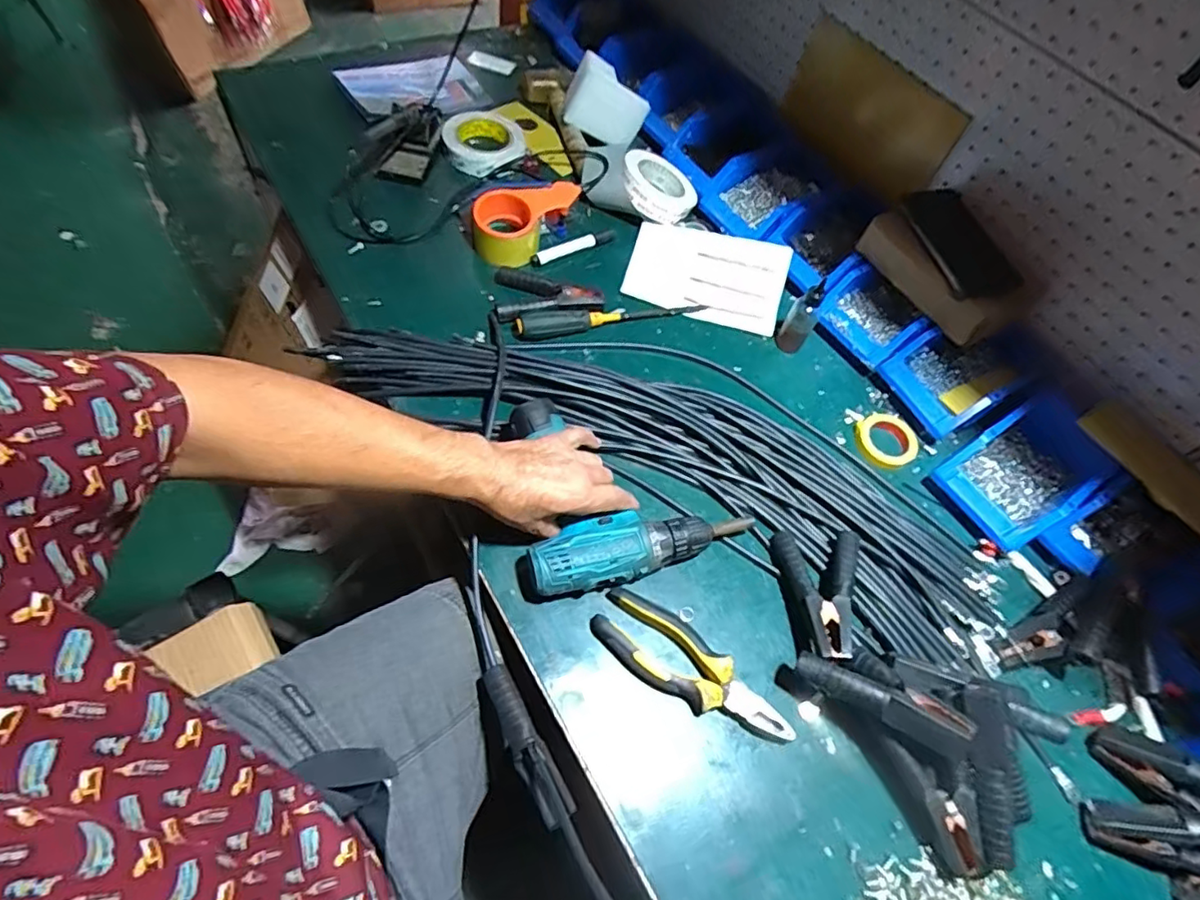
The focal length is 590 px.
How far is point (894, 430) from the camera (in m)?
0.699
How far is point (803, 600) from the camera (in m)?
0.560
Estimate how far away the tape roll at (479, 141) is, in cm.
87.4
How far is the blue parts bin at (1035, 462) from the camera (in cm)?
66.2
